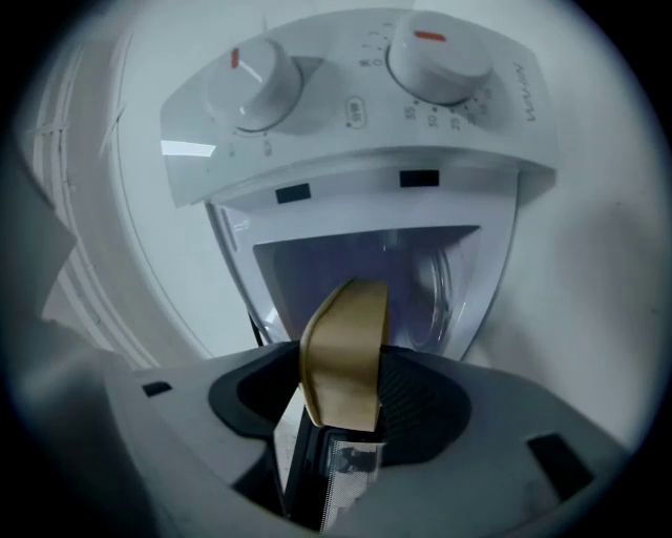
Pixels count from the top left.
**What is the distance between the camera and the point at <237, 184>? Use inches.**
~3.0in

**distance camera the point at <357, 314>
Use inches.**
~3.8in

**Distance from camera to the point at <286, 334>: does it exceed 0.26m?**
No

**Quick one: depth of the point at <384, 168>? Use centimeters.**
~7.7cm

